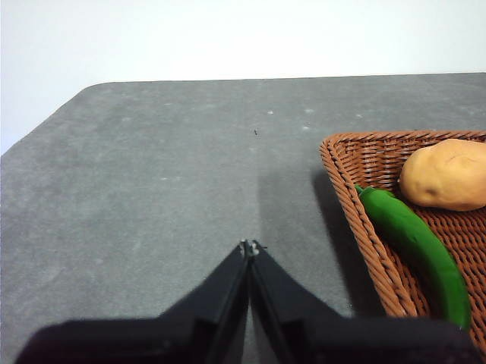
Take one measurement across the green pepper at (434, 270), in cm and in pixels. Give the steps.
Real span ≈ 12.5 cm
Edge pixels: (373, 188), (470, 319)
Apparent span = √((470 − 373)² + (319 − 188)²) = 163 px
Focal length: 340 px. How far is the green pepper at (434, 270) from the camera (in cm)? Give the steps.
Depth = focal length × real span / apparent span = 340 × 12.5 / 163 = 26.1 cm
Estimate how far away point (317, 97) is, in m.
0.648
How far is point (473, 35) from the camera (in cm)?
73.0
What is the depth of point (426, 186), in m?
0.304
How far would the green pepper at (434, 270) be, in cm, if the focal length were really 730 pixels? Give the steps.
Depth = focal length × real span / apparent span = 730 × 12.5 / 163 = 56.0 cm
